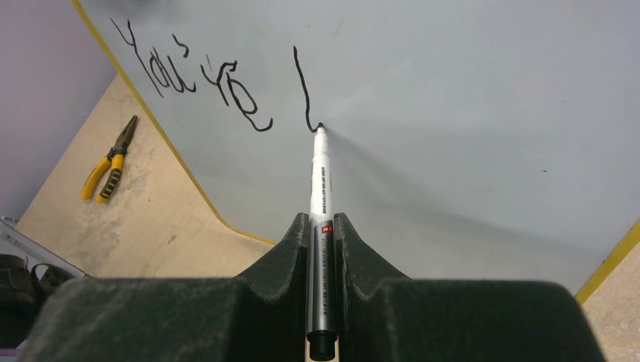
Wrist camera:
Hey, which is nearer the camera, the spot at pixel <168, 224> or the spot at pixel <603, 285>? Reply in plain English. It's the spot at pixel <603, 285>.
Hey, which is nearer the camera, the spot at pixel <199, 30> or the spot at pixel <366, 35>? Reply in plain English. It's the spot at pixel <366, 35>.
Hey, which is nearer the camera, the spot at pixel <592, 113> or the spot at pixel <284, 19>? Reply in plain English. It's the spot at pixel <592, 113>.
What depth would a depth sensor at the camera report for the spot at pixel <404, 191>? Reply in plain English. I'd say 21.3 cm.
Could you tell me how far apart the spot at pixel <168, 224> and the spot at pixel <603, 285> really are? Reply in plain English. Approximately 49.6 cm.
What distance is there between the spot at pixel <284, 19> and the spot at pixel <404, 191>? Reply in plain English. Just about 12.3 cm.
